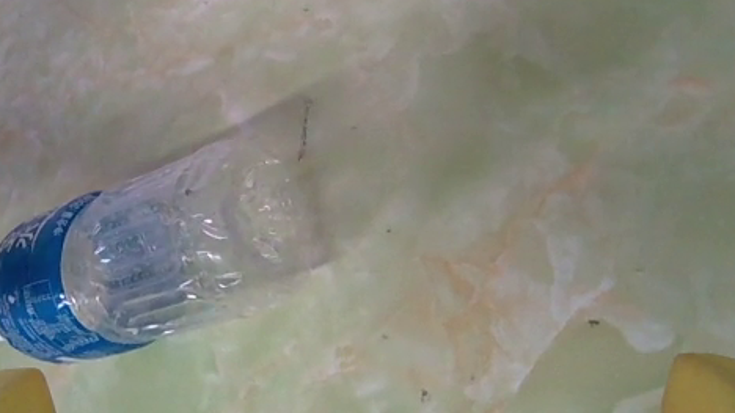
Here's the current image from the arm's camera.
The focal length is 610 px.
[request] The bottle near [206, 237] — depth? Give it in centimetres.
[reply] about 21.9cm
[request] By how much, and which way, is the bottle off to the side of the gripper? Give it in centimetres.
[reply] left 5.2cm
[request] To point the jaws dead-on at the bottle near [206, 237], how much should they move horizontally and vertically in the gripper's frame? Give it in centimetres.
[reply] left 5.2cm and down 4.7cm
